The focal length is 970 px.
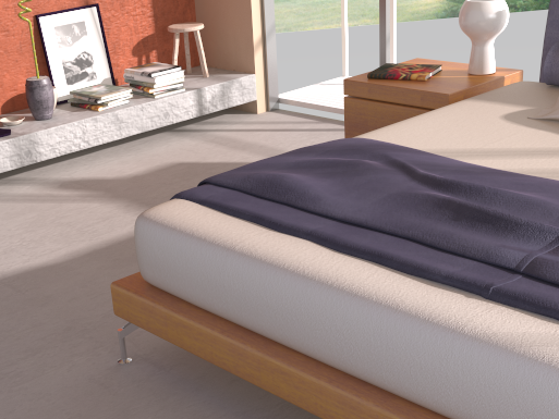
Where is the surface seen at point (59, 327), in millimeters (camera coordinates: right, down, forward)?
(-849, 453, 3656)

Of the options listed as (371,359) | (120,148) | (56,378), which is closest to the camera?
(371,359)

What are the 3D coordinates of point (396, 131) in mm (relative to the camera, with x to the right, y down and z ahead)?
(451, -303, 3882)

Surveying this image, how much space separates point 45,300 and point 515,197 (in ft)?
6.40

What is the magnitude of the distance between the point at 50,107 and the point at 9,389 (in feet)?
9.10

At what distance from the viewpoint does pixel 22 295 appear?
3.96m

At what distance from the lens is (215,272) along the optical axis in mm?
2868

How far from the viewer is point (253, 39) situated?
6.45 meters

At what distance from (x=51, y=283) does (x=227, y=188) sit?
117cm

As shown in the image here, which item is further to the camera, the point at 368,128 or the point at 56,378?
the point at 368,128

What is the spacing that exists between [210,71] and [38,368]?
146 inches

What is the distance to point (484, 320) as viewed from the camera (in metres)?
2.30

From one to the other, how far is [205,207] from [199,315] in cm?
38

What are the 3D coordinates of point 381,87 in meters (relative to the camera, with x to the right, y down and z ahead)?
(0.48, -0.57, 4.68)

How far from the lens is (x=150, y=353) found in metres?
3.42

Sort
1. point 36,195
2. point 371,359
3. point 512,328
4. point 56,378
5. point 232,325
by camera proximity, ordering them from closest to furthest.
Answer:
point 512,328
point 371,359
point 232,325
point 56,378
point 36,195

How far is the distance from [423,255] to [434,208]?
0.30 metres

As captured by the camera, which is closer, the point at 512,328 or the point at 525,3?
the point at 512,328

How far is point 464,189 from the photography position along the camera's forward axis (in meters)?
3.01

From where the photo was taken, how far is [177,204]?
10.5 ft

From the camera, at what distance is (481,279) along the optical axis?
2.46 meters

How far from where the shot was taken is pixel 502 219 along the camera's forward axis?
8.98 ft

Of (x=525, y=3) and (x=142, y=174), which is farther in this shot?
(x=525, y=3)
